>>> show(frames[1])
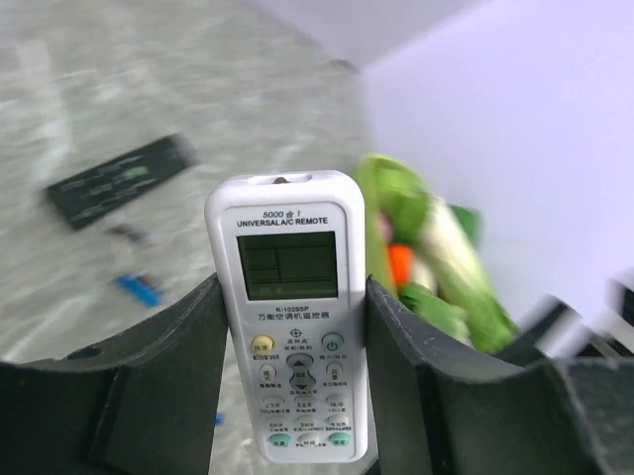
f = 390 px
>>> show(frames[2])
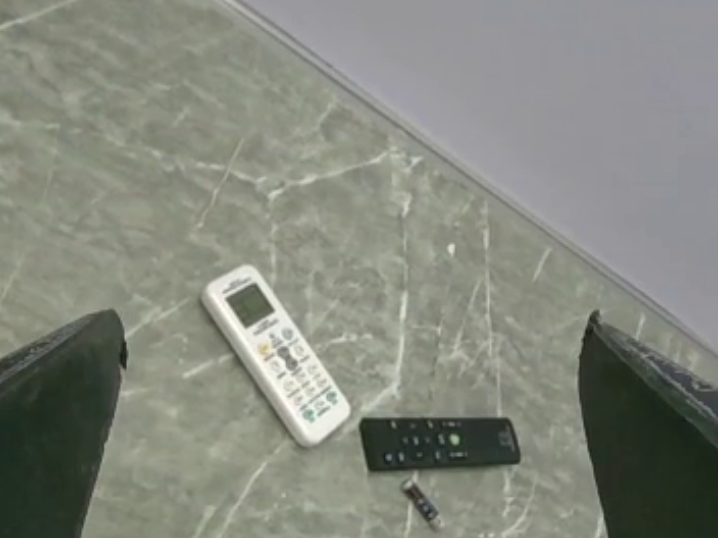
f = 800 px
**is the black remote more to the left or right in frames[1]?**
Left

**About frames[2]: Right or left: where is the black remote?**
Right

